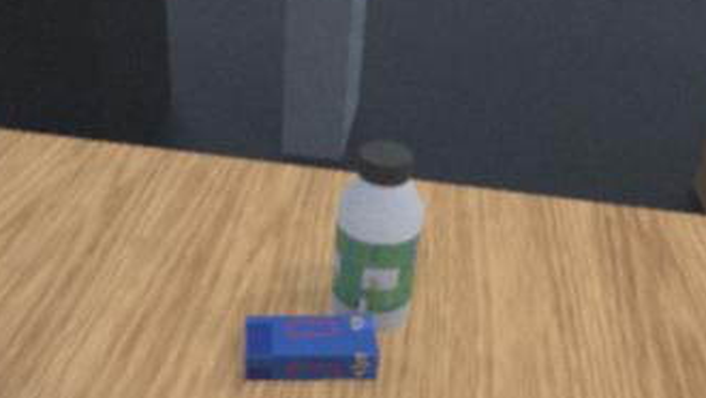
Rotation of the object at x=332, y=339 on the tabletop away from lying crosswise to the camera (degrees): 6
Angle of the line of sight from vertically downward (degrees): 60
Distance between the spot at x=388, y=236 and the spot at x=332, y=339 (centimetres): 7
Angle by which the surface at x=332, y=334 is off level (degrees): 0
